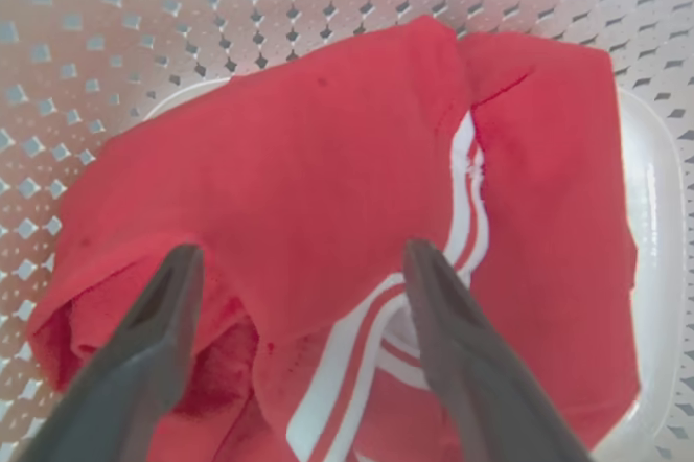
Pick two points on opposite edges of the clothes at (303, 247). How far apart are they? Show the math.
Real span ≈ 18.6 cm
Edge pixels: (73, 185), (634, 338)
Span in the image = √((634 - 73)² + (338 - 185)²) = 581 px
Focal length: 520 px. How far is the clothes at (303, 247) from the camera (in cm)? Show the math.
Distance = focal length · real span / span in the image = 520 · 18.6 / 581 = 16.6 cm
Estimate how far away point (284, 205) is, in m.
0.146
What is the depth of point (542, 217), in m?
0.161
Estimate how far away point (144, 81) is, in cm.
18.1
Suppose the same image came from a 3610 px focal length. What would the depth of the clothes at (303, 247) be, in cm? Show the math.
Distance = focal length · real span / span in the image = 3610 · 18.6 / 581 = 115.6 cm
